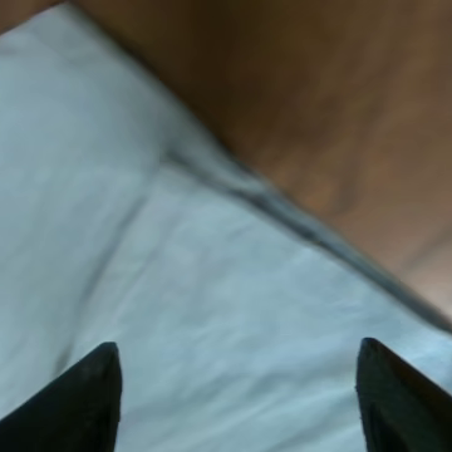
<question>In which direction and by how much should the end effector translate sideways to align with the cloth at pixel (82, 232)? Give it in inches. Format: JSON Use signs: + is right.</question>
<answer>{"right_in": -3.2}</answer>
<question>After a 8in push forward along its pointing axis, is the end effector still shy of the cloth at pixel (82, 232)? Format: JSON</question>
<answer>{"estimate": false}</answer>
